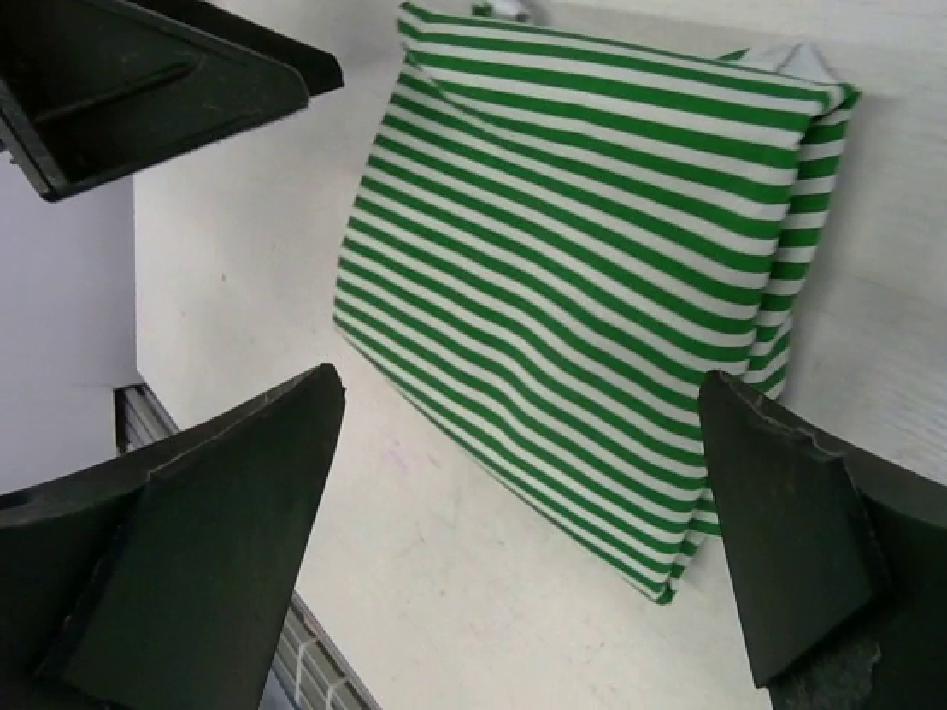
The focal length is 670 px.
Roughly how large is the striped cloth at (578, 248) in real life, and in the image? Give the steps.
Actual size ≈ 17.6 cm
Opposite edges: (516, 494), (631, 45)
Size in pixels = sqrt((631 - 516)^2 + (494 - 45)^2) = 463 px
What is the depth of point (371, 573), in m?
0.441
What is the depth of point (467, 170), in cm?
27.2
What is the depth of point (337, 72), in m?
0.310
